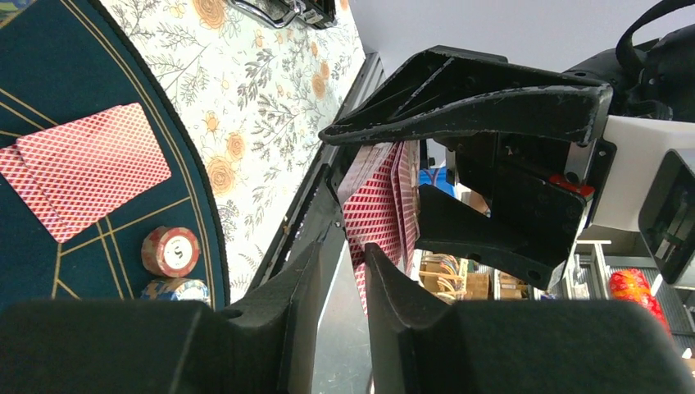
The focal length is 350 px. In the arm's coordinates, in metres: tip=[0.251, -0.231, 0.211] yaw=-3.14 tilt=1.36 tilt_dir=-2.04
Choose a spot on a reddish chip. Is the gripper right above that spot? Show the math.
Reddish chip: at (170, 245)
Going straight down, the gripper lands at: (81, 251)
Offset right in the image ≈ 0.055 m
Offset up in the image ≈ 0.006 m
Image right, in the arm's axes = (cos(yaw), sin(yaw)) = (cos(-3.14), sin(-3.14)) = (-1.000, -0.002)
Image up, in the arm's axes = (-sin(yaw), cos(yaw)) = (0.002, -1.000)
Move = offset right * image right + offset up * image up = 0.055 * (-1.000, -0.002) + 0.006 * (0.002, -1.000) = (-0.055, -0.006) m
Goal = tip + move = (0.251, -0.231) + (-0.055, -0.006) = (0.196, -0.237) m
Length of the move = sqrt((-0.055)^2 + (-0.006)^2) = 0.055 m
Lined up (within 0.02 m)? 0.055 >= 0.02, so no
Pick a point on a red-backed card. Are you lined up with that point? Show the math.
Red-backed card: at (95, 162)
Going straight down, the gripper lands at: (81, 251)
Offset right in the image ≈ 0.000 m
Offset up in the image ≈ 0.061 m
Image right, in the arm's axes = (cos(yaw), sin(yaw)) = (cos(-3.14), sin(-3.14)) = (-1.000, -0.002)
Image up, in the arm's axes = (-sin(yaw), cos(yaw)) = (0.002, -1.000)
Move = offset right * image right + offset up * image up = 0.000 * (-1.000, -0.002) + 0.061 * (0.002, -1.000) = (0.000, -0.061) m
Goal = tip + move = (0.251, -0.231) + (0.000, -0.061) = (0.251, -0.292) m
Length of the move = sqrt(0.000^2 + (-0.061)^2) = 0.061 m
Lined up (within 0.02 m)? 0.061 >= 0.02, so no
